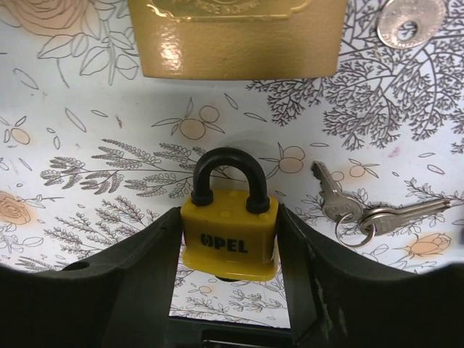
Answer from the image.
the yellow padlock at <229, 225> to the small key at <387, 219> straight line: 78 millimetres
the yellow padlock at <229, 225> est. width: 44 millimetres
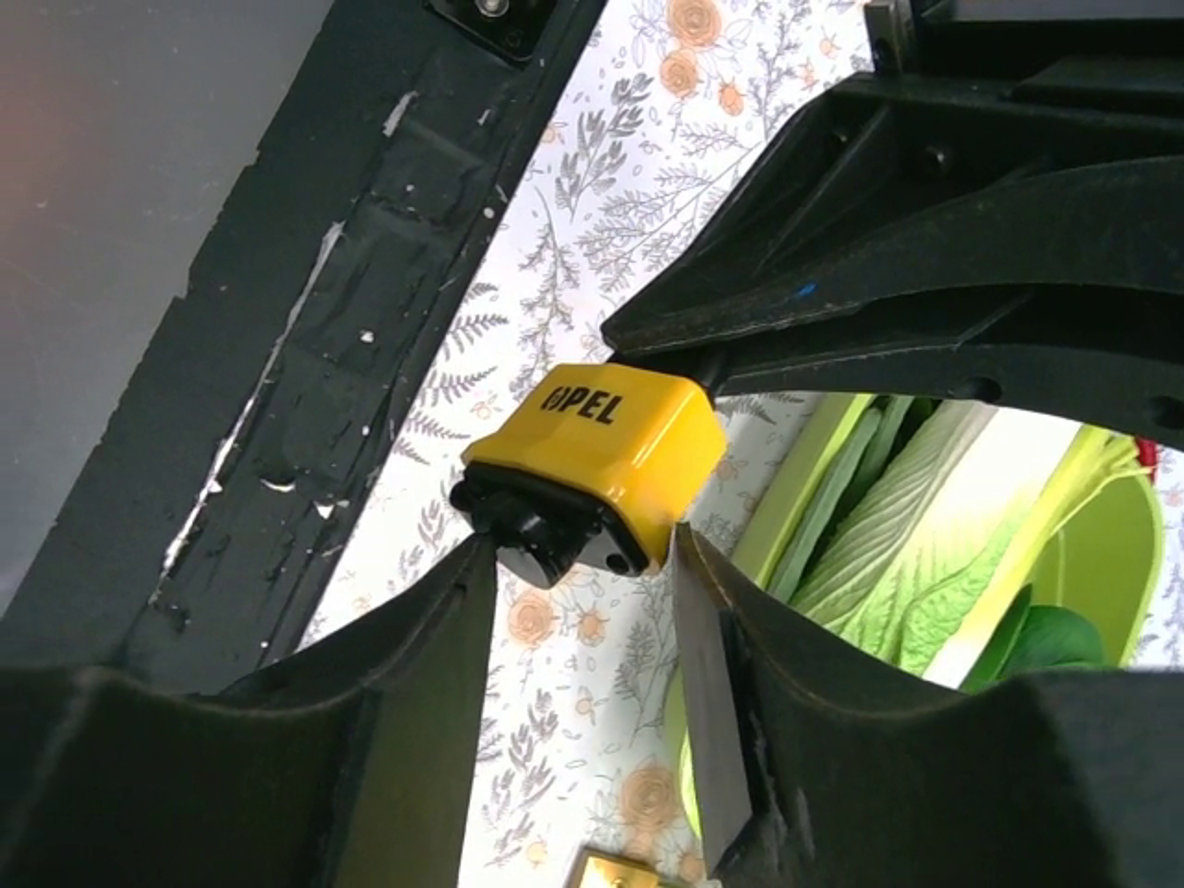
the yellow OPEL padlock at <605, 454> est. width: 53 millimetres
